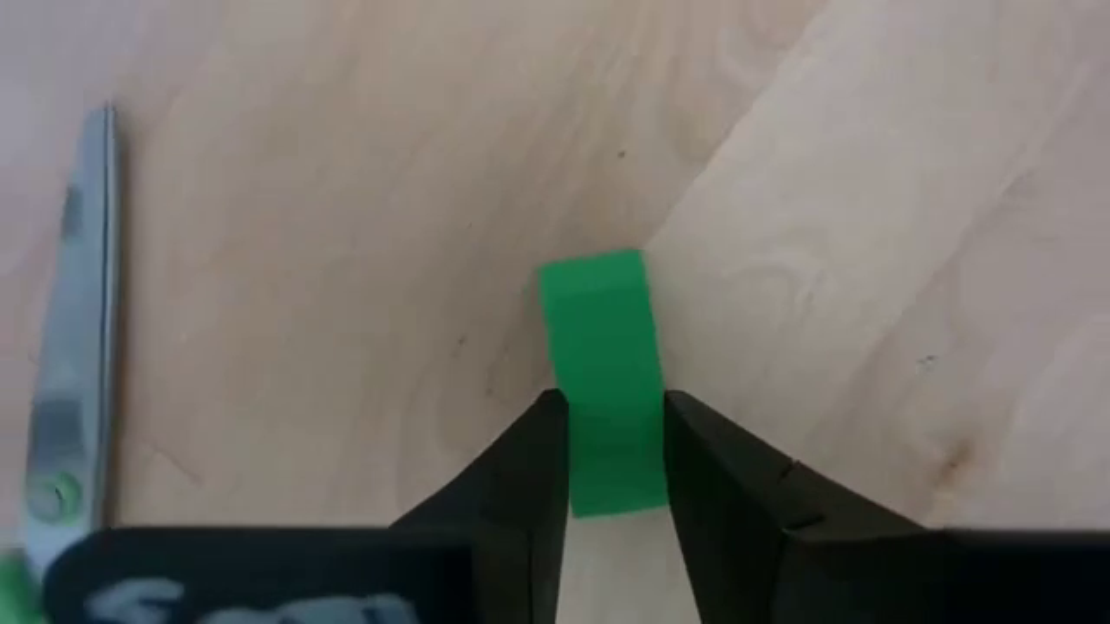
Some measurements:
the small green rectangular eraser seen at 604,382 major axis length:
1.9 inches
width (the small green rectangular eraser seen at 604,382):
0.7 inches
the small green rectangular eraser seen at 604,382 to the pale wooden table seen at 313,207 dist:
2.7 inches
the pale wooden table seen at 313,207 observed depth:
4.5 inches
